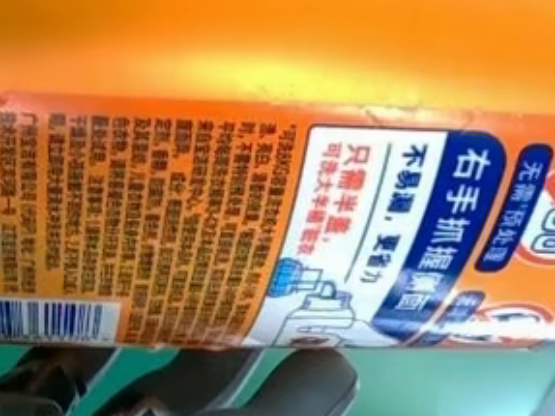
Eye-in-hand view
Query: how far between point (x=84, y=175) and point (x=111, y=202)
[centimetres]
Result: 0.5 cm.
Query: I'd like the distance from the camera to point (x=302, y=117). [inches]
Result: 4.3 in.
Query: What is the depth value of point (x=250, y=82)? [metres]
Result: 0.105 m.
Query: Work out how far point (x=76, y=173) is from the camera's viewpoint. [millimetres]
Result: 105 mm.
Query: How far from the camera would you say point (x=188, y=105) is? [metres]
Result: 0.104 m.
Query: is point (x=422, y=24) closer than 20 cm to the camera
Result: Yes.
